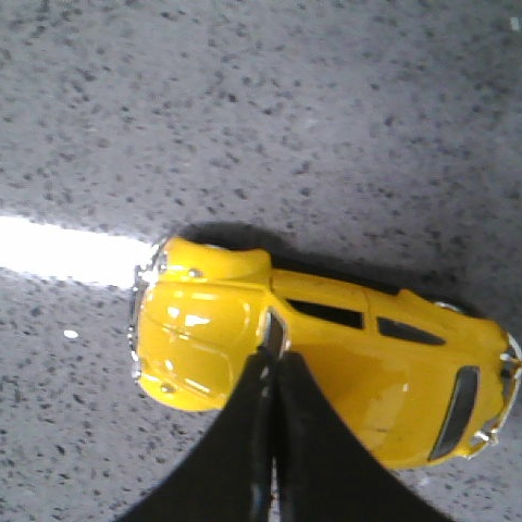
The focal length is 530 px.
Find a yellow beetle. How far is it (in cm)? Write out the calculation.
Location: (420, 375)
Edges: (132, 304), (509, 410)
Span in pixels = √((509 − 132)² + (410 − 304)²) = 392 px
Physical span ≈ 10.5 cm
Distance from the camera = focal length × physical span / span in pixels = 530 × 10.5 / 392 = 14.2 cm
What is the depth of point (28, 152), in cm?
15.9
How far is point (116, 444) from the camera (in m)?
0.174
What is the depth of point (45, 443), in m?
0.174
